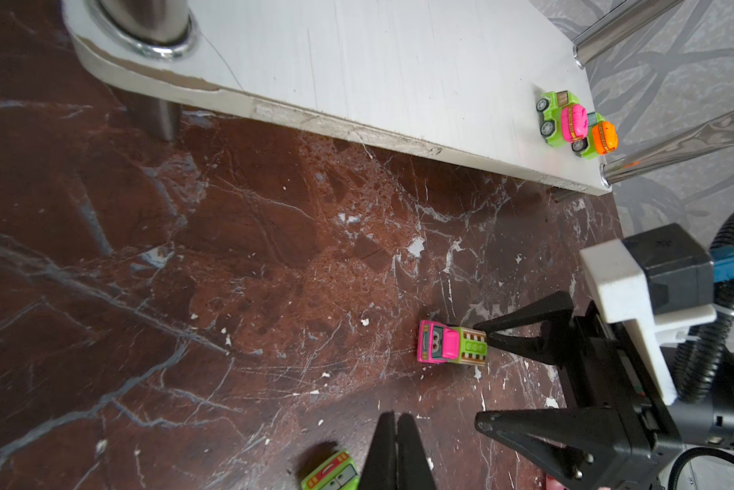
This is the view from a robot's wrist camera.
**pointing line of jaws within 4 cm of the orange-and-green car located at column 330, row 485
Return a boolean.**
False

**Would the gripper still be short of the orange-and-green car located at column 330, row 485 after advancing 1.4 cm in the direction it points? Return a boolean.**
True

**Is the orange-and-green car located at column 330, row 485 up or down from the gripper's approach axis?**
Down

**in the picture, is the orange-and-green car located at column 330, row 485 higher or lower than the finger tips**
Lower

